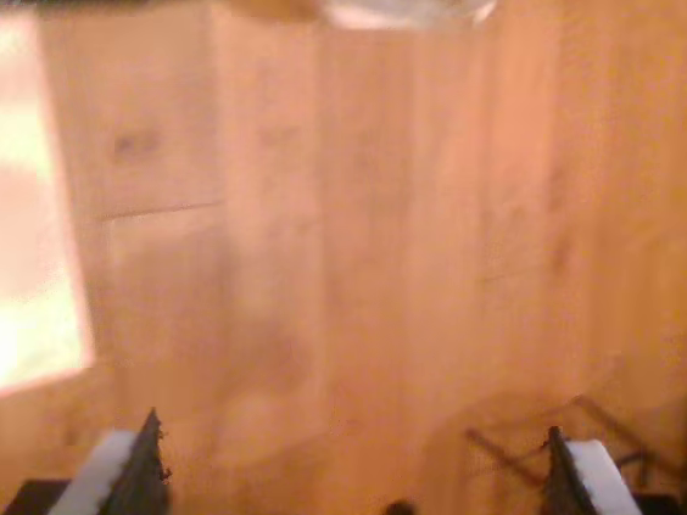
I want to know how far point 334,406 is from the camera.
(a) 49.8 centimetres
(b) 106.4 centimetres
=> a
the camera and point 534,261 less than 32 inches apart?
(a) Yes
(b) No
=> a
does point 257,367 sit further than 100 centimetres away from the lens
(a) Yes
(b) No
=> b
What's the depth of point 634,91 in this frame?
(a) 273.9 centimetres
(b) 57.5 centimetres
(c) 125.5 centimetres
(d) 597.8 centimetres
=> b
